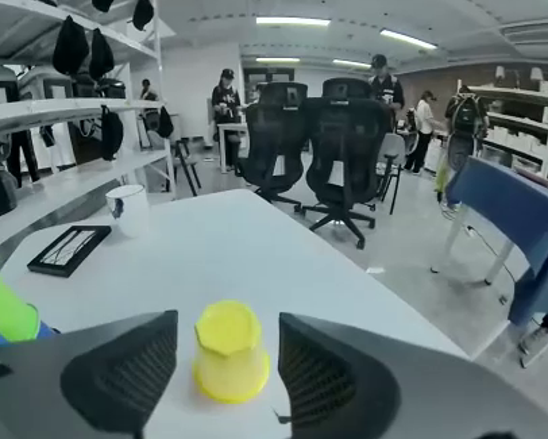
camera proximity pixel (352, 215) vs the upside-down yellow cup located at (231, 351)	upside-down yellow cup located at (231, 351)
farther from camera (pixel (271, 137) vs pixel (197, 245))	pixel (271, 137)
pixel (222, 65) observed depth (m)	4.13
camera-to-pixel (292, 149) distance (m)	1.47
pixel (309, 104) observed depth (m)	1.15
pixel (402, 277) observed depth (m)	1.27
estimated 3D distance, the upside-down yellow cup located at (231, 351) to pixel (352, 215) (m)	1.75
